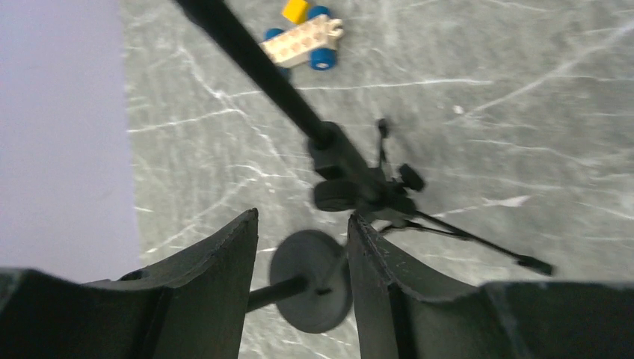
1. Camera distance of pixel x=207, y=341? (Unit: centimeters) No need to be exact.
8 centimeters.
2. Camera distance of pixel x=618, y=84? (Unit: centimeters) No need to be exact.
22 centimeters.
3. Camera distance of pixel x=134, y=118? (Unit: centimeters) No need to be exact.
61 centimeters.
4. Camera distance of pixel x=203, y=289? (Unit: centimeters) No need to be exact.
8 centimeters.
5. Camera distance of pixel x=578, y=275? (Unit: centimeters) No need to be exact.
23 centimeters.
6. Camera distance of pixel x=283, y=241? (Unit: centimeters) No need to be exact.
37 centimeters.
